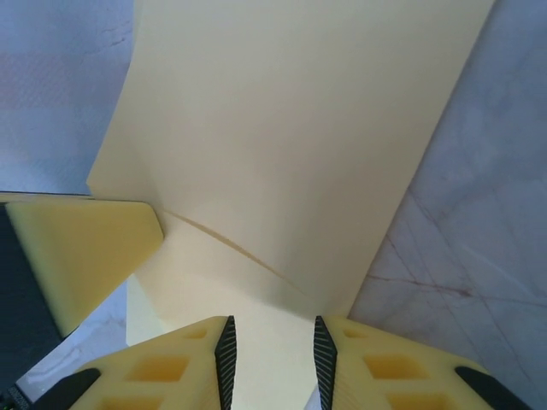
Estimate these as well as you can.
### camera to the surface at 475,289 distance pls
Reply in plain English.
The depth of the surface at 475,289 is 2.7 inches.

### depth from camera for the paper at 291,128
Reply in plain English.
The distance between the lens and the paper at 291,128 is 3.3 inches.

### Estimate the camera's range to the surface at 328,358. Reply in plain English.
The camera is separated from the surface at 328,358 by 2.9 inches.

